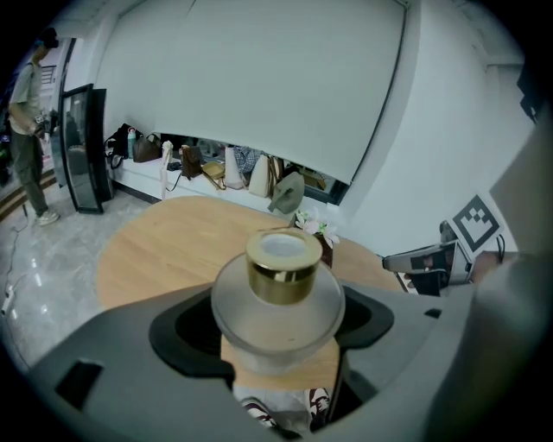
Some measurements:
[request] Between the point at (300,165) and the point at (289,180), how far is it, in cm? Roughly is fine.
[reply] 20cm
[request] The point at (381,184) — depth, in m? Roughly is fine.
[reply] 0.66m
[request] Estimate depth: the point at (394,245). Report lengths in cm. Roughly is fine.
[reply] 89cm
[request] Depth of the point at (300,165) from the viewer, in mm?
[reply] 857mm
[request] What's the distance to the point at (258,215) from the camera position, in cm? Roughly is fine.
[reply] 50cm
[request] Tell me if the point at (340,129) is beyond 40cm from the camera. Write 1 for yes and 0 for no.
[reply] 1
